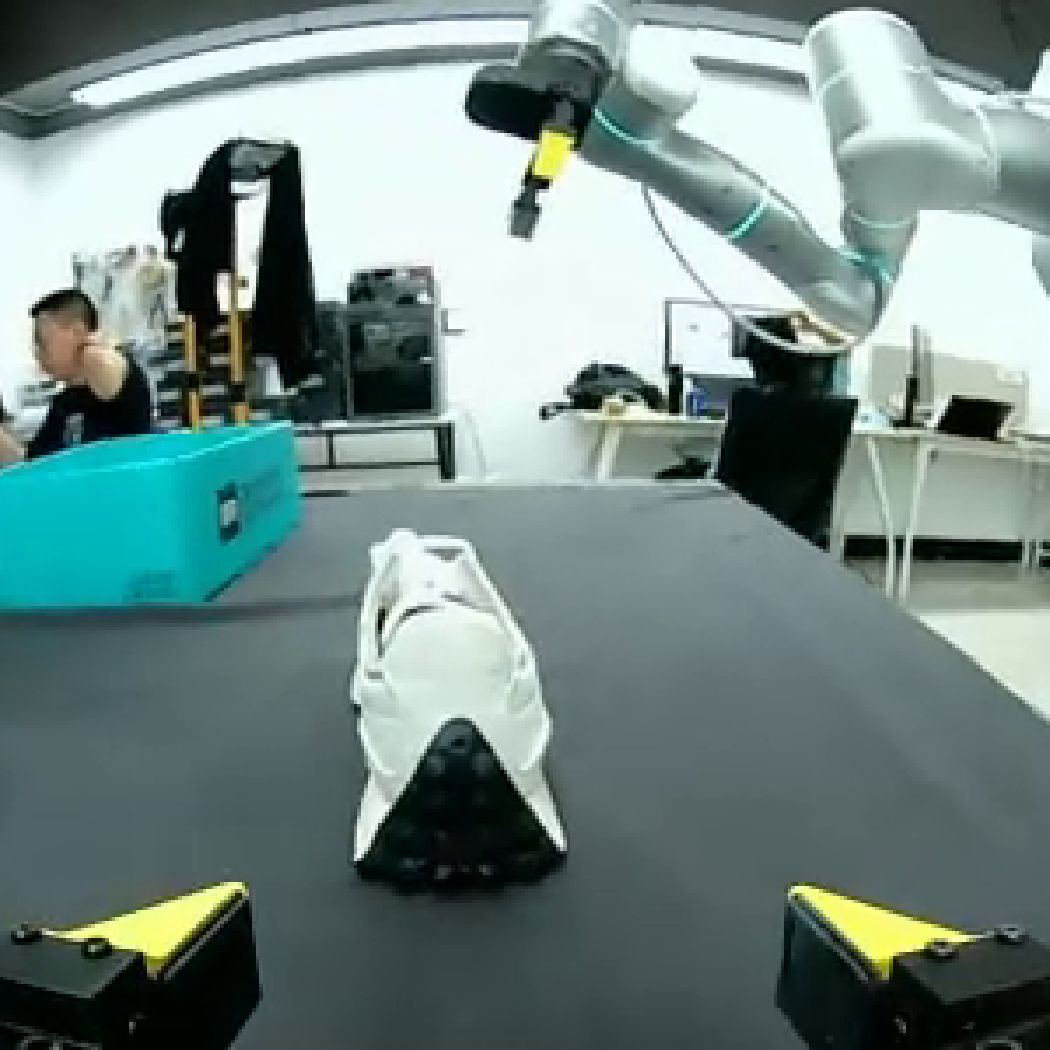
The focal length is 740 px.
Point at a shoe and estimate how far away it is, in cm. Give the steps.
Location: (449, 712)
Edges: (356, 712), (548, 704)
Size in pixels = sqrt((548 - 356)^2 + (712 - 704)^2) = 192 px
True size: about 7.9 cm
Depth = focal length * true size / size in pixels = 740 * 7.9 / 192 = 30.4 cm
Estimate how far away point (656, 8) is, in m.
2.346
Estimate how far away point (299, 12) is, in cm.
231.2
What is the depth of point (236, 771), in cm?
38.2
